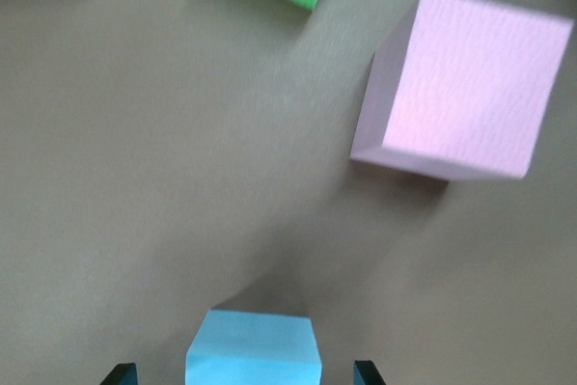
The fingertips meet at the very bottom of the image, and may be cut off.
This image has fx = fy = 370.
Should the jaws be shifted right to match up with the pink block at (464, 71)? yes
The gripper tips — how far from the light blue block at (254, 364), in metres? Around 0.005 metres, I'd say.
